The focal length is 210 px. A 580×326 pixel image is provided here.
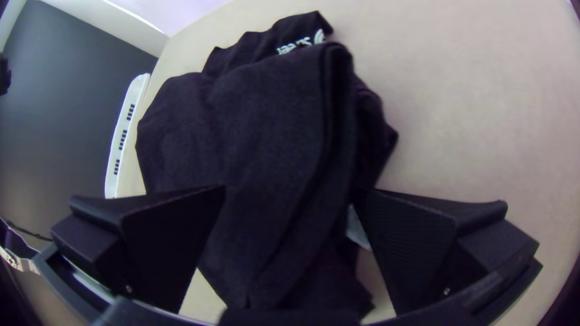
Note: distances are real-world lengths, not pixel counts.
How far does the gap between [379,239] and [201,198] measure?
79 mm

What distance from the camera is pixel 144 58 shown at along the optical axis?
45.13 inches

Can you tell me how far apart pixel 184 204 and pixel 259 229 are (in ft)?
0.15

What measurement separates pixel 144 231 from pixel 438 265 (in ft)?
0.29

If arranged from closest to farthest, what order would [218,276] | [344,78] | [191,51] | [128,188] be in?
[344,78], [218,276], [191,51], [128,188]

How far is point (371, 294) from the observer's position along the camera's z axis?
0.294 ft

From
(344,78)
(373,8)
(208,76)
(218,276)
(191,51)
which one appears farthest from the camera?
(191,51)

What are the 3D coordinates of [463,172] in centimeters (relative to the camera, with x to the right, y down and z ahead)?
(9.7, 1.9, 8.5)

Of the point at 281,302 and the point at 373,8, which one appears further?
the point at 373,8

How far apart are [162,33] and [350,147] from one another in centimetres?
110.9

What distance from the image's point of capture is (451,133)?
3.72 inches

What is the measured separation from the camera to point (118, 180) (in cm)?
46.3

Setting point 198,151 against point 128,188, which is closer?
point 198,151

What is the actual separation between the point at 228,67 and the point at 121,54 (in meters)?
1.46

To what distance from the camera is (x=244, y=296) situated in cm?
10.3

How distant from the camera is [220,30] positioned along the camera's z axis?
293mm

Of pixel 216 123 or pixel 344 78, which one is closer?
pixel 344 78

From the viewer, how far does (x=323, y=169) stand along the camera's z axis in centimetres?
9.0

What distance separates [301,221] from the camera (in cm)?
9.1

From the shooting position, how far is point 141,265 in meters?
0.04

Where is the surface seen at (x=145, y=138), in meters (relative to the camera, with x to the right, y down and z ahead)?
(-0.174, 0.000, 0.207)

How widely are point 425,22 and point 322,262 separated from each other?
0.18m

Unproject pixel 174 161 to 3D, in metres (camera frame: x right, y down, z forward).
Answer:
(-0.107, 0.021, 0.171)
